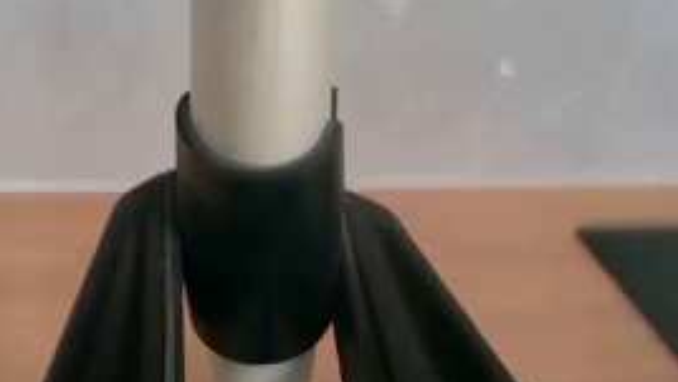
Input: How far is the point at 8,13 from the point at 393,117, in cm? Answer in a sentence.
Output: The point at 8,13 and the point at 393,117 are 32.3 cm apart.
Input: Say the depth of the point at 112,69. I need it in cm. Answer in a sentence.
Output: Relative to the camera, the point at 112,69 sits at a depth of 61.4 cm.
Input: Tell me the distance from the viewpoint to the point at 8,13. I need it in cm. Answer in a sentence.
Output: The camera sees the point at 8,13 at a depth of 56.6 cm.
